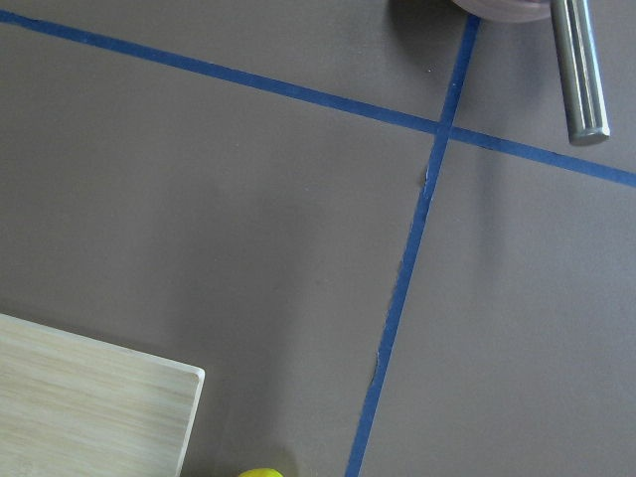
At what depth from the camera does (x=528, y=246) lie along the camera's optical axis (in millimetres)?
355

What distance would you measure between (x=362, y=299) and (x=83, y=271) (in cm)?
21.8

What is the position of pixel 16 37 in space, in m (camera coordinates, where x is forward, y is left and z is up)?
(0.363, 0.241, 0.159)

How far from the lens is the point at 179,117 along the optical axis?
0.360 metres

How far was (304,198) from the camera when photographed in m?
0.358

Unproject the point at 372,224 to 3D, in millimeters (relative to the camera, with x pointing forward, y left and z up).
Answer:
(357, -41, 10)

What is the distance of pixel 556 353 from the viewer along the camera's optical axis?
35.4 centimetres

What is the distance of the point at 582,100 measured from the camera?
0.244m

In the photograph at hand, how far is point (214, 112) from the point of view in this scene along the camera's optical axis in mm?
360

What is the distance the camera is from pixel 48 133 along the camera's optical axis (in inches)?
14.21

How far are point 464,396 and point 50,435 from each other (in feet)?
1.035

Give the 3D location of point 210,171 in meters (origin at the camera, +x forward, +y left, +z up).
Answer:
(0.359, 0.085, 0.051)

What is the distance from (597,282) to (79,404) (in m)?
0.406

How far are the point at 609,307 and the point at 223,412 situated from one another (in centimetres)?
31.0

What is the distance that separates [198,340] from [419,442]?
0.188 meters

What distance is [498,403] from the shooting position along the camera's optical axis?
0.353 m

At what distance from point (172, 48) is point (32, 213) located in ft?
0.558

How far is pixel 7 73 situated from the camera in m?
0.362
